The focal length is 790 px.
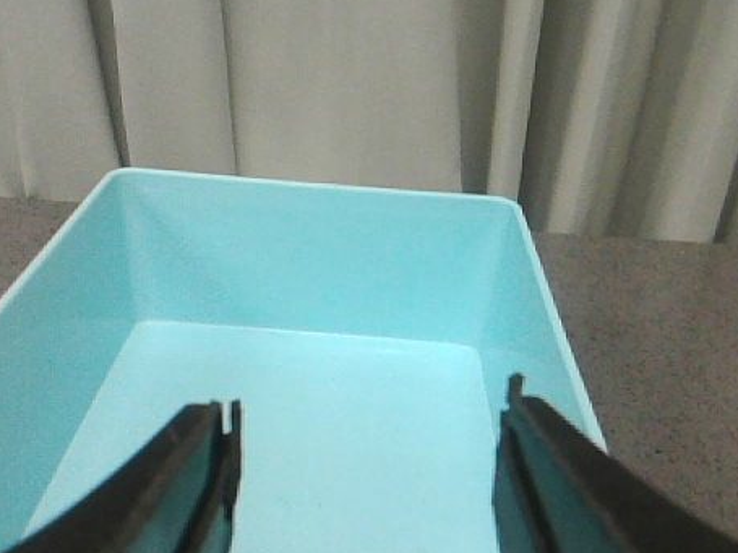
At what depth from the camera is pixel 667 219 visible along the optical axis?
684 millimetres

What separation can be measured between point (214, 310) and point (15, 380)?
17.2cm

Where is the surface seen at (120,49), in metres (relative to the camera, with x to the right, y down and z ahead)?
(-0.182, -0.167, 0.583)

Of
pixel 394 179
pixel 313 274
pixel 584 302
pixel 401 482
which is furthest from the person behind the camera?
pixel 394 179

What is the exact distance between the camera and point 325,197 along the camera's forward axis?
46.4 centimetres

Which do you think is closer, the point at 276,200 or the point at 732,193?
the point at 276,200

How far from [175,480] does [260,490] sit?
307 mm

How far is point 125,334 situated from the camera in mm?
485

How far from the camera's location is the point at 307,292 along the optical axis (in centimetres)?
49.6

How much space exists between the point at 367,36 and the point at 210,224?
0.680 feet

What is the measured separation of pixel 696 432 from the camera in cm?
45.6

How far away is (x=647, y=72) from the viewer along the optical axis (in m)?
0.653

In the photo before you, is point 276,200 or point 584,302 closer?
point 276,200

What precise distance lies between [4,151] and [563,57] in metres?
0.459

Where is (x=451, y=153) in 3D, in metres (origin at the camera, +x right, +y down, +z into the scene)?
(0.066, -0.098, 0.633)

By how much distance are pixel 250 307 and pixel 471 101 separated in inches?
10.08

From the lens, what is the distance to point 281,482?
0.393 meters

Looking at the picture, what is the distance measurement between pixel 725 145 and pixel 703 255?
90 millimetres

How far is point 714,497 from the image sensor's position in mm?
411

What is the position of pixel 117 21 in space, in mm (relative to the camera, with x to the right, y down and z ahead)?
(-182, -184, 573)

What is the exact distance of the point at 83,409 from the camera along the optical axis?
1.386ft

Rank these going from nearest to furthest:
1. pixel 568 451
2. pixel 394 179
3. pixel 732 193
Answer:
pixel 568 451, pixel 394 179, pixel 732 193

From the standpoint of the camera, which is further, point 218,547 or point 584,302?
point 584,302
